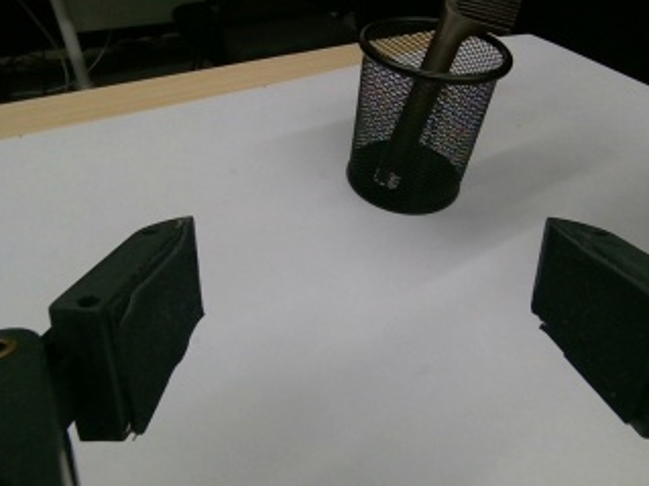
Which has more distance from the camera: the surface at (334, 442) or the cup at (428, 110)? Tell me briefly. Looks like the cup at (428, 110).
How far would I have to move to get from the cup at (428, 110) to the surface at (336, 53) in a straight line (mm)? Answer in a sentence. It comes to 332 mm.
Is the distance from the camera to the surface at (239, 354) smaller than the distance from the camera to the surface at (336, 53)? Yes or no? yes
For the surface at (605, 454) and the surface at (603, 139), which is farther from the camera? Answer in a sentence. The surface at (603, 139) is farther.
